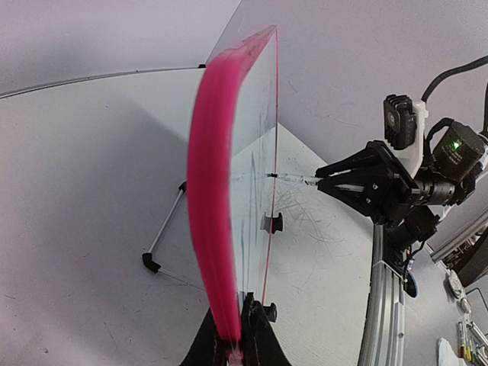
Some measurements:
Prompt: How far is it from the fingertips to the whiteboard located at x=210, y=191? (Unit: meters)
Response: The Euclidean distance from the gripper fingertips to the whiteboard located at x=210, y=191 is 0.071 m.

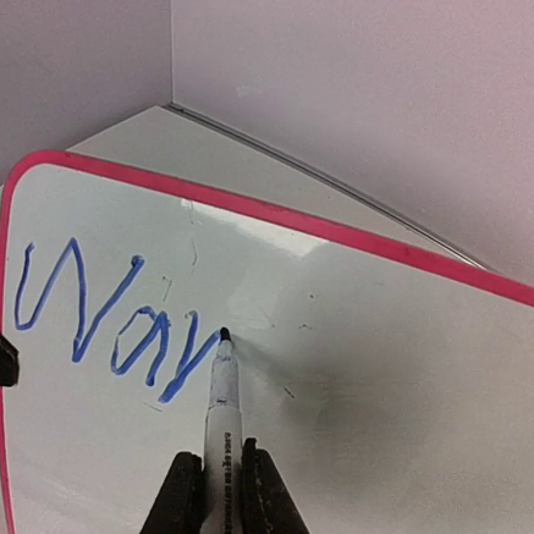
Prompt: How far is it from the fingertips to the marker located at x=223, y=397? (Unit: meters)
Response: The Euclidean distance from the gripper fingertips to the marker located at x=223, y=397 is 0.023 m.

